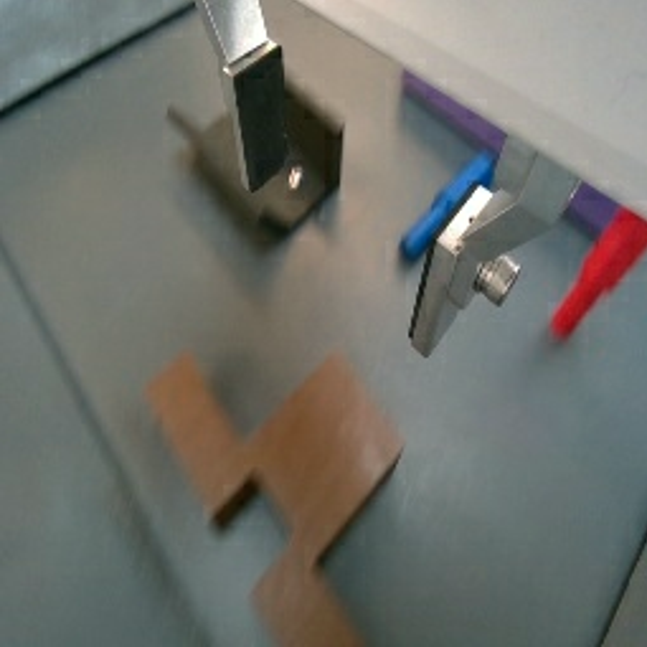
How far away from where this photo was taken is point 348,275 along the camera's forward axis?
30.4 centimetres

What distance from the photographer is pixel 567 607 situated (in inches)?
8.61

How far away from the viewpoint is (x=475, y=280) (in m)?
0.117

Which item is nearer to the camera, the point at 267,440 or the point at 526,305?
the point at 267,440

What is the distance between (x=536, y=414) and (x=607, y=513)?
5.6 cm

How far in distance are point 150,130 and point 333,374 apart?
0.858 feet

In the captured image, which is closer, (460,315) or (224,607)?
(224,607)

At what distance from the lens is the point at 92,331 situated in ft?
0.915

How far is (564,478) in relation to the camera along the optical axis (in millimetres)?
247

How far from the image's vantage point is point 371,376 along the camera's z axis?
0.889ft

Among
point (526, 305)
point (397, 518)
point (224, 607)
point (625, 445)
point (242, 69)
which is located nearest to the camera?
point (242, 69)

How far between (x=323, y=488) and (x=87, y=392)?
0.169 meters

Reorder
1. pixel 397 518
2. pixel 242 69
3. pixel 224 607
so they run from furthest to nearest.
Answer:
pixel 397 518 > pixel 224 607 > pixel 242 69

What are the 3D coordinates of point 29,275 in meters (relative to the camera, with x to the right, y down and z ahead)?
(-0.225, -0.028, 0.296)

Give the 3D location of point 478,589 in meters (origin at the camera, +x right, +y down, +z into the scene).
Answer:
(0.086, 0.112, 0.221)

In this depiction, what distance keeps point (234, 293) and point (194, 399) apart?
8.4 cm

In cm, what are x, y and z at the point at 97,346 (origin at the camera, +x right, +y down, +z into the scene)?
(-15.9, 1.2, 27.4)

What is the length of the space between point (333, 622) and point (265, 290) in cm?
17.3

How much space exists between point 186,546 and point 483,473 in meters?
0.182

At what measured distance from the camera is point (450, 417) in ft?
0.856

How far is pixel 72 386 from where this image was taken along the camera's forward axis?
0.258m

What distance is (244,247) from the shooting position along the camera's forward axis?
0.312m

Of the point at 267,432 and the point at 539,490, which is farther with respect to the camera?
the point at 539,490
